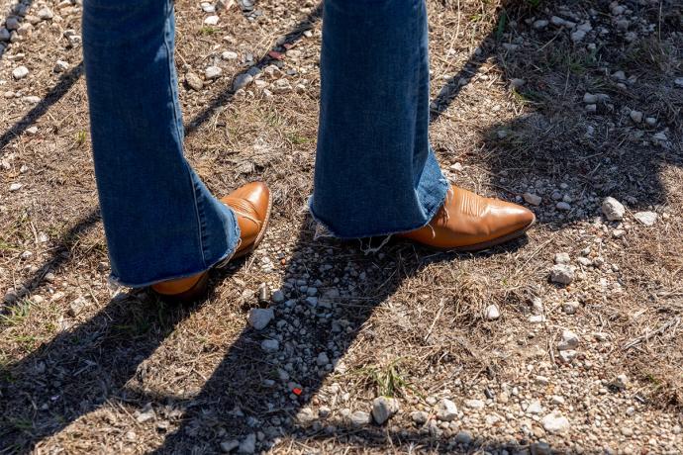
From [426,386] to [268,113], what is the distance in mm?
1128

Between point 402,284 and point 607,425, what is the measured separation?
611 mm

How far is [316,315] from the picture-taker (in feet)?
6.72

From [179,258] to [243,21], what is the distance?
1364mm

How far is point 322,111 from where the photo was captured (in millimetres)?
1805

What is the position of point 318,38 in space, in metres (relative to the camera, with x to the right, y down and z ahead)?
(-0.08, -0.69, 2.86)

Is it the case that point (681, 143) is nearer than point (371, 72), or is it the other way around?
point (371, 72)

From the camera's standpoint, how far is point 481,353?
1.94 metres

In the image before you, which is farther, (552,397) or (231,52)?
(231,52)

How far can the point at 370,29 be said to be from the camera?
159 cm

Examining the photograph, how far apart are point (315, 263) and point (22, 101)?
1.26 meters

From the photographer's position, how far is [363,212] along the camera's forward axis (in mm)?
1984

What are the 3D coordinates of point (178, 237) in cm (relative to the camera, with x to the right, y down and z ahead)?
(-38, 2, 183)

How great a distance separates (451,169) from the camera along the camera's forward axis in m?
2.43

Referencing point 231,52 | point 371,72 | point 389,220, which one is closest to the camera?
point 371,72

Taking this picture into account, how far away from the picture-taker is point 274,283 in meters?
2.12

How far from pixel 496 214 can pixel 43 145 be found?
1.45 meters

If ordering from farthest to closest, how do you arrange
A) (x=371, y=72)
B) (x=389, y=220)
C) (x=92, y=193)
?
(x=92, y=193)
(x=389, y=220)
(x=371, y=72)

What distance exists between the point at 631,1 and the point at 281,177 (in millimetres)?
1531

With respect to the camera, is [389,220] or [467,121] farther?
[467,121]

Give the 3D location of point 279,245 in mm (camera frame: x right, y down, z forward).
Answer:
(-174, 51, 2217)

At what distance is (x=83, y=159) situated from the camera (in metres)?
2.47

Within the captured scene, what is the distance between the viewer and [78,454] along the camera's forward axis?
176cm
